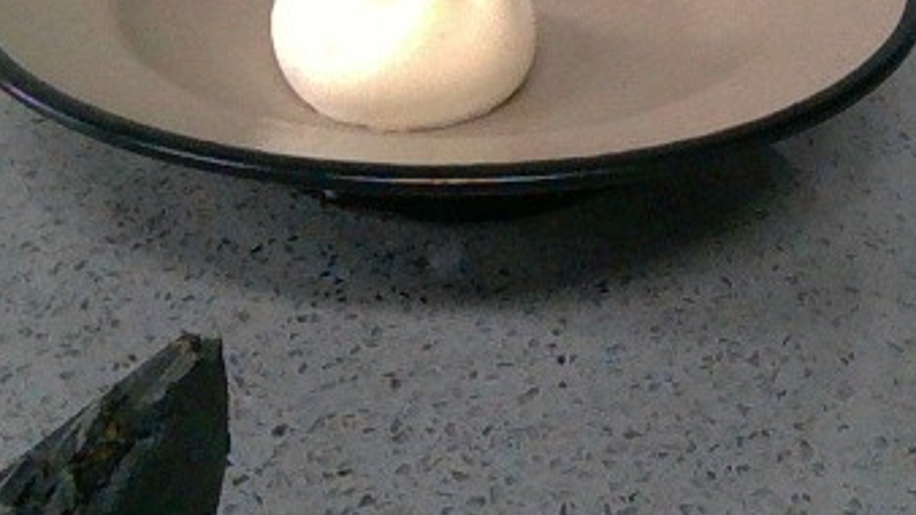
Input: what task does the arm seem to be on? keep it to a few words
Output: maybe picking or placing food
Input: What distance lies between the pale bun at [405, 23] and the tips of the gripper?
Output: approx. 5.2 inches
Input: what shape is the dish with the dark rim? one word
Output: round
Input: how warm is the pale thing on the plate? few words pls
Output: can't tell from a photo
